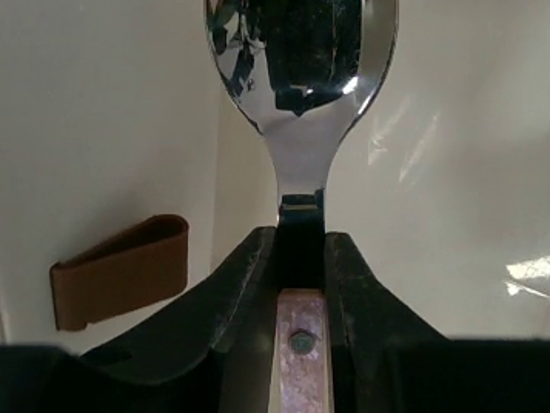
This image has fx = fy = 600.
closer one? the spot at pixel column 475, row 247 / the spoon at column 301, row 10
spoon at column 301, row 10

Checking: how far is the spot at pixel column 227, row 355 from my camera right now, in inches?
3.0

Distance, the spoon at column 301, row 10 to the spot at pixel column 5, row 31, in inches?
2.0

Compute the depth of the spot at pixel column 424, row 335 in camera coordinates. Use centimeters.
8.3

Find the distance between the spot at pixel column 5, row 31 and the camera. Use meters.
0.104

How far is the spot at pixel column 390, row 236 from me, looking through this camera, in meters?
0.256

